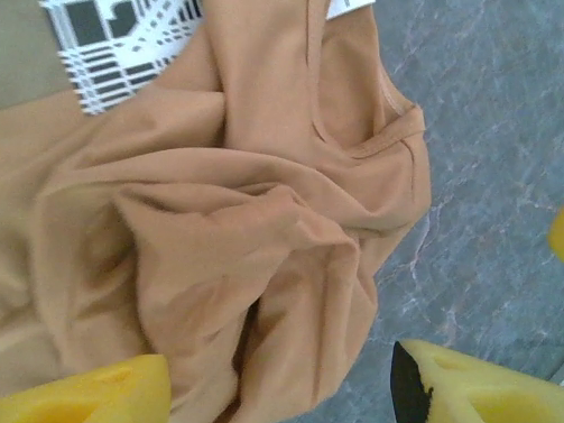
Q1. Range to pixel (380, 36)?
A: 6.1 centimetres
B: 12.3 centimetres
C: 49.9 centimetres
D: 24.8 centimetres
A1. D: 24.8 centimetres

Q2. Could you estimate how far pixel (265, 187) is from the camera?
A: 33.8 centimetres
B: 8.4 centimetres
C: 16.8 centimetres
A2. C: 16.8 centimetres

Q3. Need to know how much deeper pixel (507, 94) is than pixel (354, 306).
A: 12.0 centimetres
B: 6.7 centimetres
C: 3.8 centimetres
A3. A: 12.0 centimetres

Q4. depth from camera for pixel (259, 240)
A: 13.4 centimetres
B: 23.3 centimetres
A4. A: 13.4 centimetres

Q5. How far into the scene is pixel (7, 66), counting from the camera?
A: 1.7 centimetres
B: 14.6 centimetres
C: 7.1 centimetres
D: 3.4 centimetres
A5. B: 14.6 centimetres

